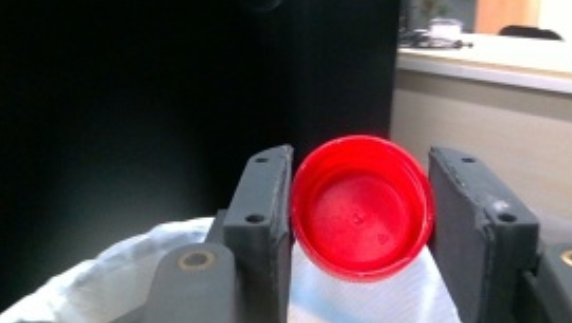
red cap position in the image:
(359, 207)
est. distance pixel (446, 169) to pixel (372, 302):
8 inches
